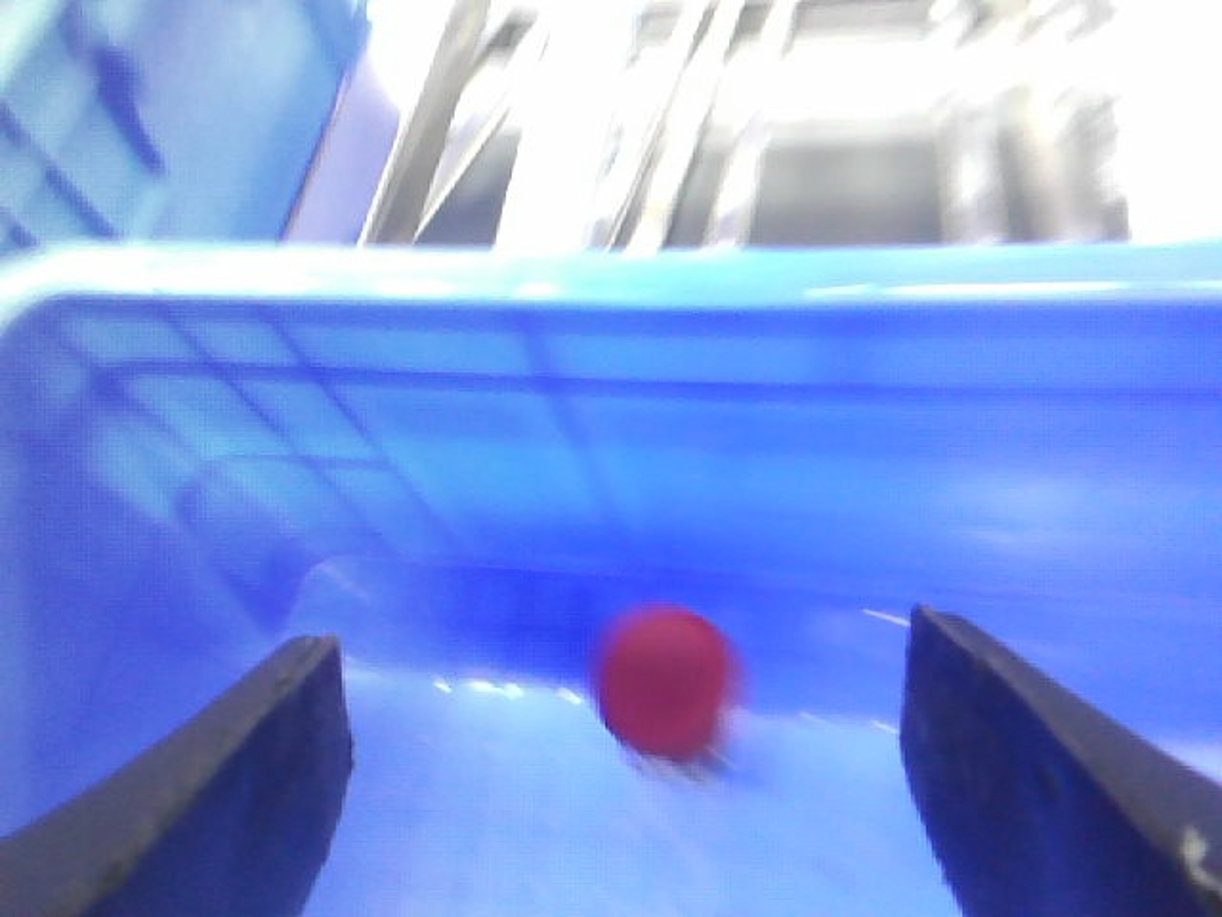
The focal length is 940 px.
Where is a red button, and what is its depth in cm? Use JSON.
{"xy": [669, 663], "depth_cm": 25.9}
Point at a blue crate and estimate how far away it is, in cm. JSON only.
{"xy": [440, 459], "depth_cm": 29.4}
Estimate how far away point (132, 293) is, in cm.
24.6
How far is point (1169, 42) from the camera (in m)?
0.487
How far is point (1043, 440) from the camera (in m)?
0.236
